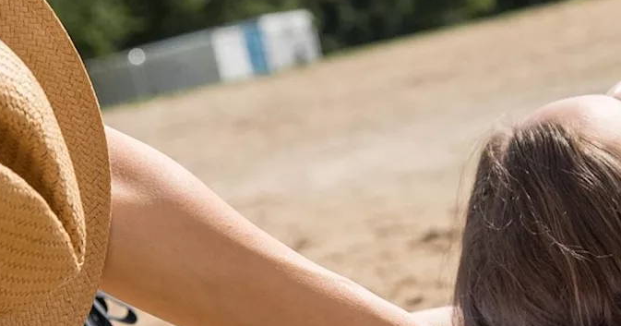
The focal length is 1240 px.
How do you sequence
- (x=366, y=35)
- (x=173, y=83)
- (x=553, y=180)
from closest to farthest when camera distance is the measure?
(x=553, y=180), (x=173, y=83), (x=366, y=35)

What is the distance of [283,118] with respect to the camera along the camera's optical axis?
16.2 metres

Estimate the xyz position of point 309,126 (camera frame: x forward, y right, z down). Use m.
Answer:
(14.65, -0.01, -0.42)

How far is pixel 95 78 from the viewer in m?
33.9

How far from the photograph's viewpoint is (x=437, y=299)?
14.3 feet

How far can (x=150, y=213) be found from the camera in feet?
6.60

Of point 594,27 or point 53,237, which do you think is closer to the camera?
point 53,237

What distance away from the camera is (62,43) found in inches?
77.2

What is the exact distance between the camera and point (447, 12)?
165 feet

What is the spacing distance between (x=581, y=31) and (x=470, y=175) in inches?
453

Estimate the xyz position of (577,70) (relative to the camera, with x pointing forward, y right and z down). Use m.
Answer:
(13.74, 2.98, -1.03)

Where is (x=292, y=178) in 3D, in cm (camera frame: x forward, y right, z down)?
(1066, -15, 14)

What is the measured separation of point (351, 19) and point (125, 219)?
50.7 m

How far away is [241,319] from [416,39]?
25366mm

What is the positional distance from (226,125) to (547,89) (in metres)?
5.55

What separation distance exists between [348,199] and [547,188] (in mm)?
5747

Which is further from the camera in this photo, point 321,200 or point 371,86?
point 371,86

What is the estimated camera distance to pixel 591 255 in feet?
8.93

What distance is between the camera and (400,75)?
18562 millimetres

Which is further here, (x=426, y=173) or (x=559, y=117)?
(x=426, y=173)

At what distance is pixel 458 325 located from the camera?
300 cm

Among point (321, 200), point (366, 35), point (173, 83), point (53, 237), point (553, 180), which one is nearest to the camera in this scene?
point (53, 237)

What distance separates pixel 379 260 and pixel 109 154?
3618 millimetres
